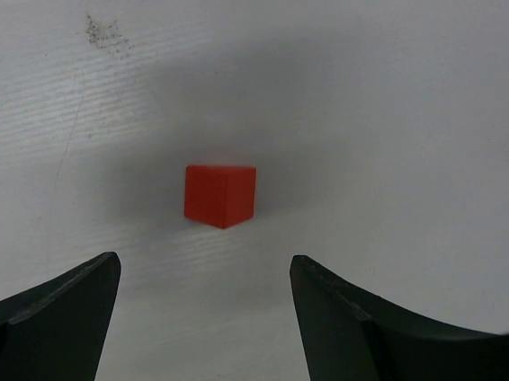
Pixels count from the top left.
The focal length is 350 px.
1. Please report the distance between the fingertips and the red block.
42 mm
